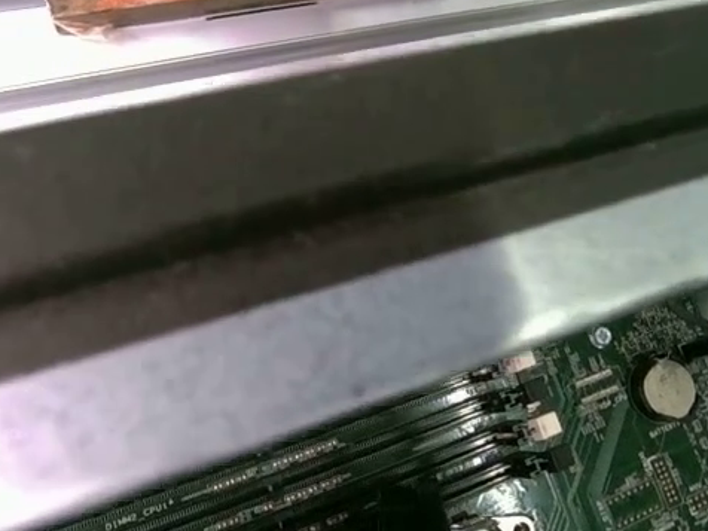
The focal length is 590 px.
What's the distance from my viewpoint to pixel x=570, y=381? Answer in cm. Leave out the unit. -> 19.2
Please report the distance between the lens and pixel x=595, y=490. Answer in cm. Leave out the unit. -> 18.3
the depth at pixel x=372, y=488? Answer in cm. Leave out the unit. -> 17.0
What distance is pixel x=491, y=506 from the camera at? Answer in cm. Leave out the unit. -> 17.5
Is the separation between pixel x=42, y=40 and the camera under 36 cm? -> yes
